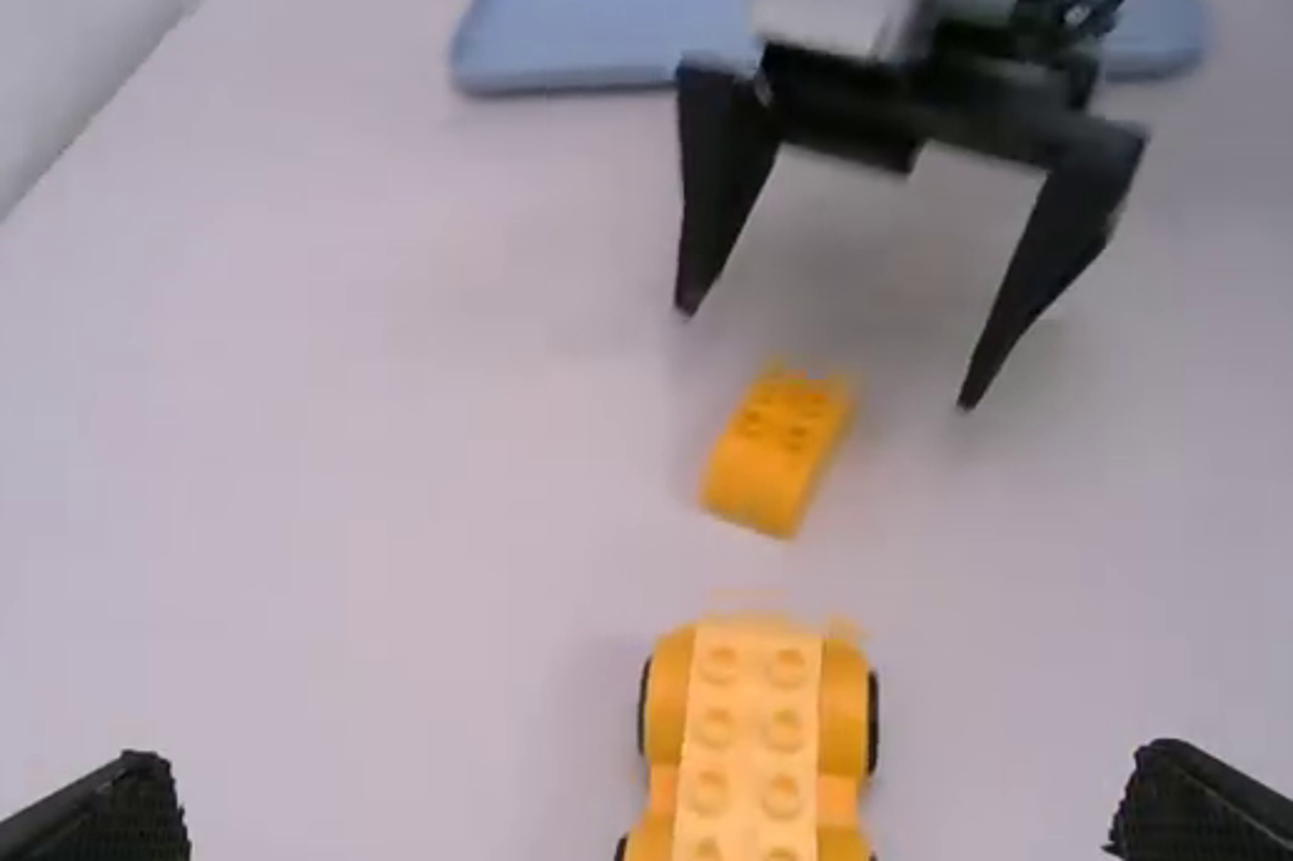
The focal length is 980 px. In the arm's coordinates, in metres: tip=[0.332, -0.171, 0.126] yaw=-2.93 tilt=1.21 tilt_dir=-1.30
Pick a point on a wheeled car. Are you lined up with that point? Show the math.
Wheeled car: pixel (745, 827)
Spot straight below the gripper: below the image
Error right in the image ≈ 0.000 m
Error up in the image ≈ 0.044 m
Image right, in the arm's axes = (cos(yaw), sin(yaw)) = (cos(-2.93), sin(-2.93)) = (-0.978, -0.210)
Image up, in the arm's axes = (-sin(yaw), cos(yaw)) = (0.210, -0.978)
Move = error right * image right + error up * image up = 0.000 * (-0.978, -0.210) + 0.044 * (0.210, -0.978) = (0.009, -0.043) m
New position = tip + move = (0.332, -0.171) + (0.009, -0.043) = (0.341, -0.214) m
Length of the move = sqrt(0.009^2 + (-0.043)^2) = 0.044 m
Lined up (within 0.02 m)? 0.044 >= 0.02, so no
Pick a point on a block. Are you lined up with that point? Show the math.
Block: pixel (777, 447)
Spot straight below the gripper: below the image
Error right in the image ≈ 0.017 m
Error up in the image ≈ 0.168 m
Image right, in the arm's axes = (cos(yaw), sin(yaw)) = (cos(-2.93), sin(-2.93)) = (-0.978, -0.210)
Image up, in the arm's axes = (-sin(yaw), cos(yaw)) = (0.210, -0.978)
Move = error right * image right + error up * image up = 0.017 * (-0.978, -0.210) + 0.168 * (0.210, -0.978) = (0.019, -0.168) m
New position = tip + move = (0.332, -0.171) + (0.019, -0.168) = (0.351, -0.339) m
Length of the move = sqrt(0.019^2 + (-0.168)^2) = 0.169 m
Lined up (within 0.02 m)? 0.169 >= 0.02, so no
